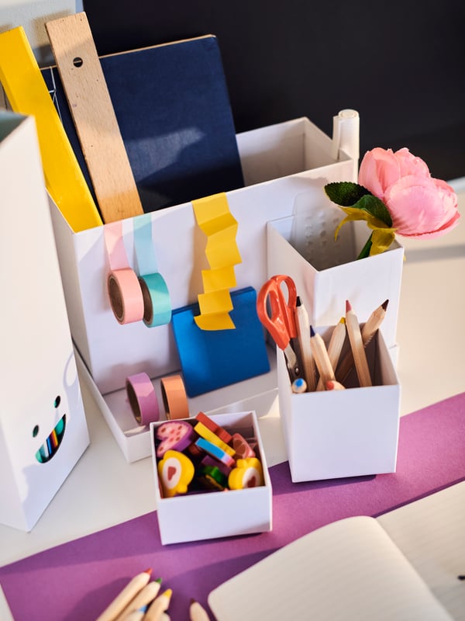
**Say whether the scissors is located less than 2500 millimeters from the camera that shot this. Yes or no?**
Yes.

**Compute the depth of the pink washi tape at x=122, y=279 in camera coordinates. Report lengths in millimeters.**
That's 1120 millimeters.

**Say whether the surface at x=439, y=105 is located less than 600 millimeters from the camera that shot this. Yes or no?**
No.

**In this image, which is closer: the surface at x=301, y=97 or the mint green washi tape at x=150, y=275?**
The mint green washi tape at x=150, y=275 is nearer.

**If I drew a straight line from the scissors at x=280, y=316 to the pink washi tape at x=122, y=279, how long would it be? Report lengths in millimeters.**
My estimate is 151 millimeters.

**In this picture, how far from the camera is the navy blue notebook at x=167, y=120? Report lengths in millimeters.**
1218 millimeters, roughly.

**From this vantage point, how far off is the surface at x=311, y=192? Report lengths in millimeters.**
The depth is 1189 millimeters.

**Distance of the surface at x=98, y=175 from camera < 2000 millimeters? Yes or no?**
Yes.

